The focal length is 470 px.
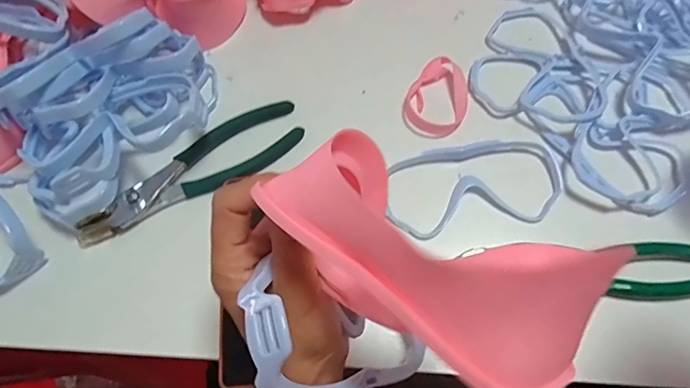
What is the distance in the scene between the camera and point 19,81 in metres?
0.357

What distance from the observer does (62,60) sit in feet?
1.251

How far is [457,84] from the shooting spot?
43.0cm

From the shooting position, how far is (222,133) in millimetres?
418

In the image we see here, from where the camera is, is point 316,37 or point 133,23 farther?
point 316,37

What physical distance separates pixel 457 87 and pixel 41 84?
34.7 centimetres

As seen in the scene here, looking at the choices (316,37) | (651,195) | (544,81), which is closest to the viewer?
(651,195)

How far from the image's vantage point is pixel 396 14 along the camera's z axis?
18.84 inches

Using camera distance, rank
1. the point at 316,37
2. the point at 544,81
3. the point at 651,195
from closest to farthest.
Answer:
the point at 651,195 < the point at 544,81 < the point at 316,37

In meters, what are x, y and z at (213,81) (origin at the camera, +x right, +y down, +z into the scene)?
(-0.128, -0.109, 0.455)

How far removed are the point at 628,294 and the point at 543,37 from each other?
0.252m

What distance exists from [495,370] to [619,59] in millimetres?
402

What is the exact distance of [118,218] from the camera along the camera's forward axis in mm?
391

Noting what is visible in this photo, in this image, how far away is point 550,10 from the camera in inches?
18.48

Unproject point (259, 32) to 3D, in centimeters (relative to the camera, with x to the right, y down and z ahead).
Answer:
(-8.8, -16.7, 48.3)

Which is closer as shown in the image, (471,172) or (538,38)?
(471,172)

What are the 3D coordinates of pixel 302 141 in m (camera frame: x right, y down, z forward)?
(-0.038, -0.046, 0.413)

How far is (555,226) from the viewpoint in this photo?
0.370 meters

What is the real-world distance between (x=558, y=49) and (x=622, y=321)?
254 millimetres

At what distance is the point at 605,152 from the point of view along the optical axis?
1.289 feet

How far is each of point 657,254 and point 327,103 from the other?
294 millimetres

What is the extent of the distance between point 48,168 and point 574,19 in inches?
19.35

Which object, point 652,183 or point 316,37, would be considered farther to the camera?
point 316,37
